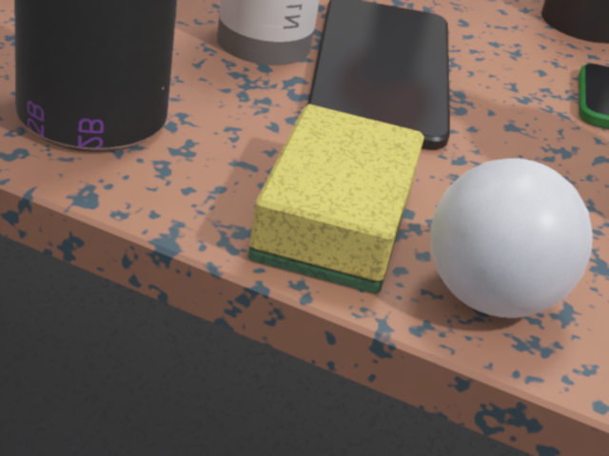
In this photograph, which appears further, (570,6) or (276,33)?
(570,6)

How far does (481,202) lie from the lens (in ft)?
1.401

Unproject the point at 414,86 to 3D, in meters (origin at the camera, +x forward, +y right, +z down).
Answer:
(0.602, 0.061, -0.078)

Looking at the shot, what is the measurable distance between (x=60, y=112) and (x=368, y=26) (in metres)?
0.227

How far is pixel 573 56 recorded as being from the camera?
26.92 inches

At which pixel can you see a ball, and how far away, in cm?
(511,237), 42.0 cm

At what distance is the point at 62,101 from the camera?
498mm

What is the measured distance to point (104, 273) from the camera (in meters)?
0.487

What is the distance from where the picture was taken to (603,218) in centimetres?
53.6

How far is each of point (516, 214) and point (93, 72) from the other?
19.9cm

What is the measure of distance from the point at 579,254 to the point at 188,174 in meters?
0.187

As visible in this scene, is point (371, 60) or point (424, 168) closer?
point (424, 168)

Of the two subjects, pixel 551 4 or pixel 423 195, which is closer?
pixel 423 195

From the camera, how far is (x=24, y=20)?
0.487 meters

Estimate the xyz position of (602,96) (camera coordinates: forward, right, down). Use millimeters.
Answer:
(626, 171, -76)

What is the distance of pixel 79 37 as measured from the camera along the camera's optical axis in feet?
1.568

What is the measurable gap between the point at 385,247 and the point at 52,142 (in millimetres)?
172

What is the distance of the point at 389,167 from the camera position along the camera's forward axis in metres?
0.485
